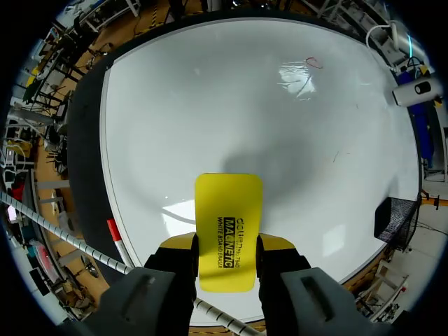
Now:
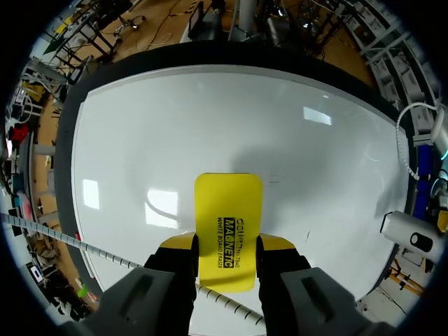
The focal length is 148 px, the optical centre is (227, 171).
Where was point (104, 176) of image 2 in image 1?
[162, 99]
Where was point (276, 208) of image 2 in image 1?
[328, 84]
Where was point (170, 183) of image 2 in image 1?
[249, 75]
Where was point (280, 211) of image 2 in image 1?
[331, 86]
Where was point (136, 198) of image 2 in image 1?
[216, 98]
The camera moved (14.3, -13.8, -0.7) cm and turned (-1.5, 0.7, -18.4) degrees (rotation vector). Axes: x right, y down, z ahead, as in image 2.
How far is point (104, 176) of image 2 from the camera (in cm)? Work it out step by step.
Match in image 1: (162, 99)
Lens distortion: too large to triangulate
Depth by eye ≈ 17.9 cm
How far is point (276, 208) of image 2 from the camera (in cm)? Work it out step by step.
Match in image 1: (328, 84)
Lens distortion: too large to triangulate
Depth by eye ≈ 17.9 cm
